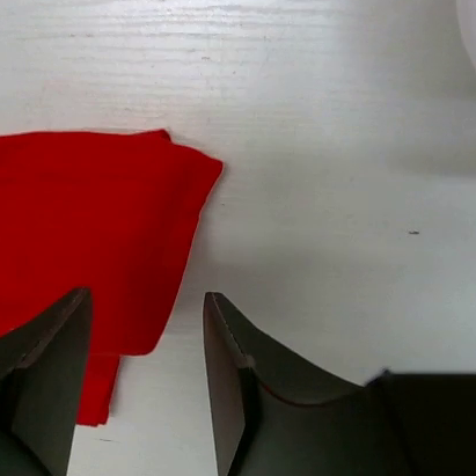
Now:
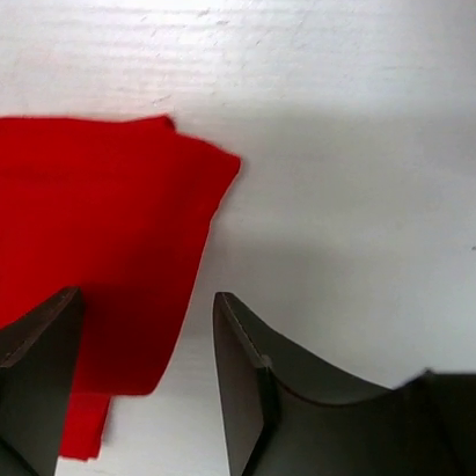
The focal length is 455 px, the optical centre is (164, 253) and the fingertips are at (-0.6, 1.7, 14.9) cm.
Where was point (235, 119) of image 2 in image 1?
[218, 133]
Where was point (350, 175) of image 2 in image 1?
[310, 176]
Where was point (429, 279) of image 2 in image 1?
[376, 260]
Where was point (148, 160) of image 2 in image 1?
[149, 165]
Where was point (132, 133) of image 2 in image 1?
[136, 143]
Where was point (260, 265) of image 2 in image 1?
[239, 251]
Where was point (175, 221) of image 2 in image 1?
[170, 214]
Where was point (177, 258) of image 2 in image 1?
[172, 244]
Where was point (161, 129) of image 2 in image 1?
[159, 139]
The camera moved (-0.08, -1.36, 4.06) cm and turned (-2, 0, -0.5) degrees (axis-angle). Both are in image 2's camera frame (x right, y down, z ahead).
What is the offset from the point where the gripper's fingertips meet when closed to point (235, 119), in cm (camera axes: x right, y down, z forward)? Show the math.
In image 1: (218, 133)
Lens distortion: small, but the parallax is too slight for a reliable depth
Depth by eye: about 16.1 cm
Right of the camera = (x - centre x) * depth / focal length = (235 - 164) * 16.1 / 455 = 2.5 cm
Down from the camera = (y - centre y) * depth / focal length = (119 - 253) * 16.1 / 455 = -4.7 cm
Offset = (right, down, depth) - fingertips = (2.5, -4.7, 16.1) - (-0.6, 1.7, 14.9) = (3.1, -6.4, 1.2) cm
Is that point where the fingertips would close? no
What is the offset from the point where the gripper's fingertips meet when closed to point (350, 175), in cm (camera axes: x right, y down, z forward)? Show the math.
In image 1: (310, 176)
Lens distortion: small
With the camera's turn undone = (310, 176) rotated by (2, 0, 0.5) degrees = (312, 161)
Shift in x = 312 - 350 = -38 px
Pixels from centre = 312 - 164 = 148 px
Depth = (focal length * move right - pixels from centre * move ahead) / shift = (455 * (-0.08) - 148 * 4.06) / (-38) = (-36.4 - 600.88) / (-38) = -637.28 / (-38) = 16.8 cm
Right of the camera = (x - centre x) * depth / focal length = (350 - 164) * 16.8 / 455 = 6.9 cm
Down from the camera = (y - centre y) * depth / focal length = (175 - 253) * 16.8 / 455 = -2.9 cm
Offset = (right, down, depth) - fingertips = (6.9, -2.9, 16.8) - (-0.6, 1.7, 14.9) = (7.5, -4.6, 1.9) cm
Is that point where the fingertips would close? no
